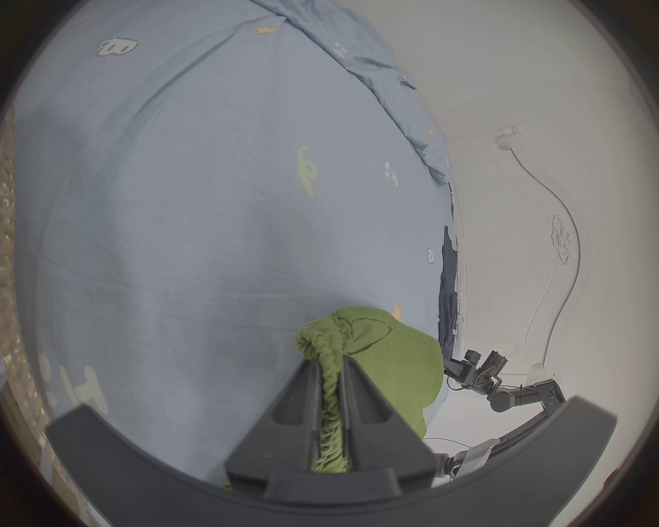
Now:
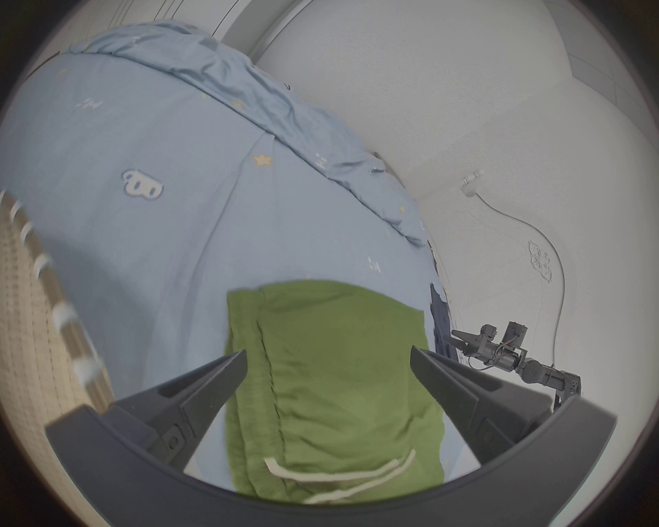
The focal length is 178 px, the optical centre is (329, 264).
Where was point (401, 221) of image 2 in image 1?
[427, 146]
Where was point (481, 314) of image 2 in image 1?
[488, 276]
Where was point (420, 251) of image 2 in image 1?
[440, 189]
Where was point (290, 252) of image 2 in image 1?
[283, 114]
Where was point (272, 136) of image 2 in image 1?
[282, 17]
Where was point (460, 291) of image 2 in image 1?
[471, 244]
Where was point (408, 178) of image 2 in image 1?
[438, 116]
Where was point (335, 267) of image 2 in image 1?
[343, 153]
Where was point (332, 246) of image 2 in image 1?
[342, 130]
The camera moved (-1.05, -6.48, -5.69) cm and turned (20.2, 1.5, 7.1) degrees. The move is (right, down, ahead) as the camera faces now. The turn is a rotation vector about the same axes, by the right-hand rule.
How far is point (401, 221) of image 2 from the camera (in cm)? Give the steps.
Same point in image 1: (427, 146)
Lens distortion: too large to triangulate
Depth ≈ 62.1 cm
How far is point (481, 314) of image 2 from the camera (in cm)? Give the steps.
Same point in image 1: (488, 276)
Lens distortion: too large to triangulate
Depth ≈ 70.8 cm
